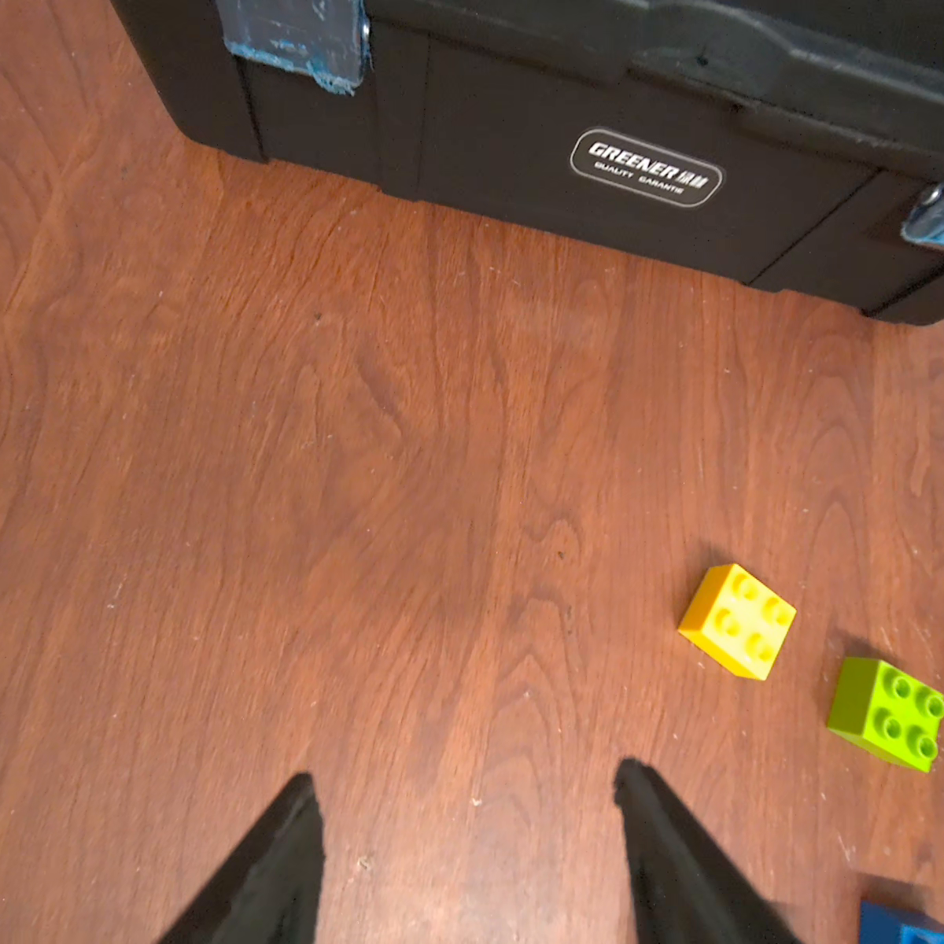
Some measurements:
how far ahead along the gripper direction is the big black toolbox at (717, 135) 151 mm
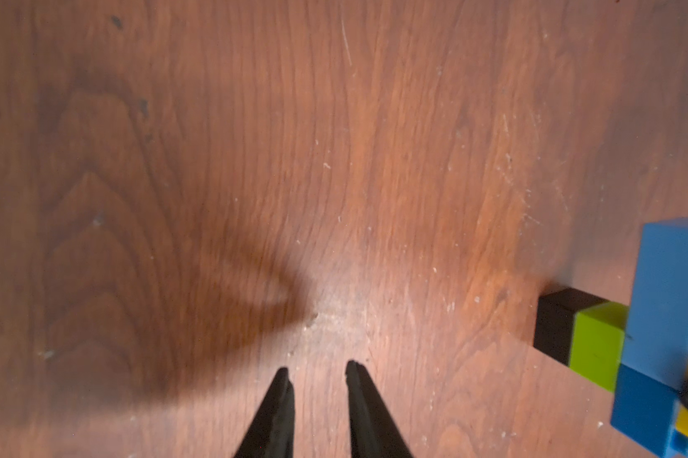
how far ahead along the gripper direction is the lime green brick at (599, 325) 35 mm
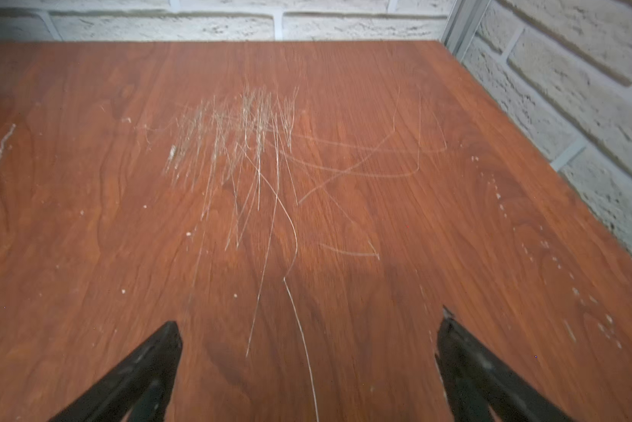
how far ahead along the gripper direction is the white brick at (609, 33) 201 mm
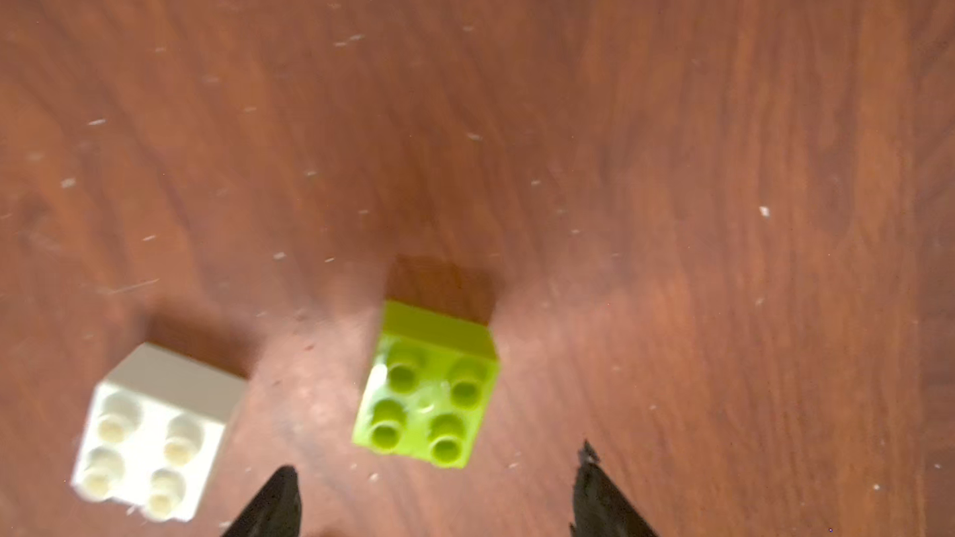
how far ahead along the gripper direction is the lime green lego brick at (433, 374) 22 mm
